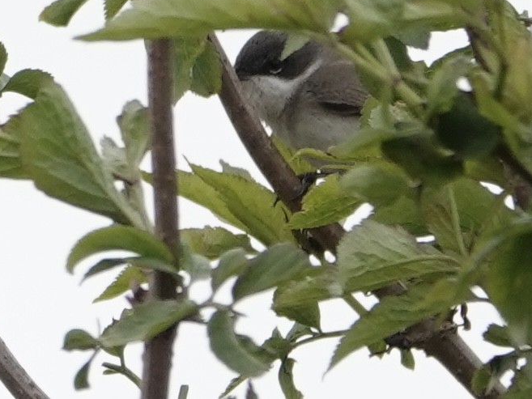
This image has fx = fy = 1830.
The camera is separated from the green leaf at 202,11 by 49.8 centimetres.
